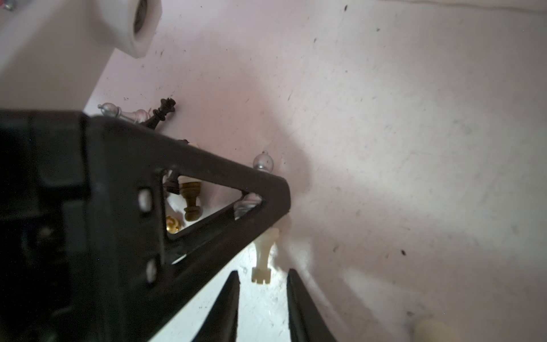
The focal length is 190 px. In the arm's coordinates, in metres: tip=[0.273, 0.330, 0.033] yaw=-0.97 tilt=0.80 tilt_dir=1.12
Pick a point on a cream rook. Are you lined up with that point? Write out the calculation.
Cream rook: pixel (262, 258)
Going straight down, the gripper lands at: (275, 273)
Error right in the image ≈ -0.007 m
Error up in the image ≈ 0.007 m
Image right, in the arm's axes = (cos(yaw), sin(yaw)) = (cos(-0.97), sin(-0.97)) = (0.565, -0.825)
Image up, in the arm's axes = (-sin(yaw), cos(yaw)) = (0.825, 0.565)
Move = error right × image right + error up × image up = -0.007 × (0.565, -0.825) + 0.007 × (0.825, 0.565) = (0.002, 0.010) m
Target = tip + move = (0.273, 0.330) + (0.002, 0.010) = (0.275, 0.340) m
Distance to move = √(0.002² + 0.010²) = 0.010 m
Lined up (within 0.02 m)? 0.010 < 0.02, so yes
